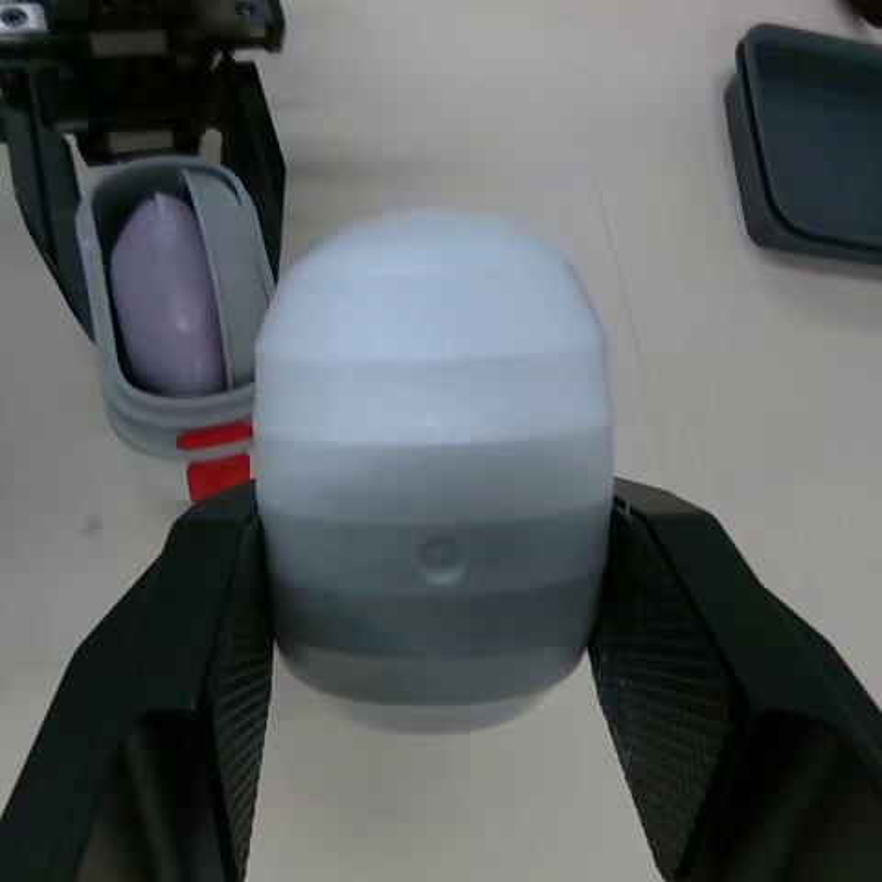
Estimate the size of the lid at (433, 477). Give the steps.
Physical span ~ 5.8 cm
Edges: (433, 212), (433, 704)
Apparent span = 704 - 212 = 492 px
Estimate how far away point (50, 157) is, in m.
0.18
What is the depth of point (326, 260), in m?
0.09
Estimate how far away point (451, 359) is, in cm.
7.6
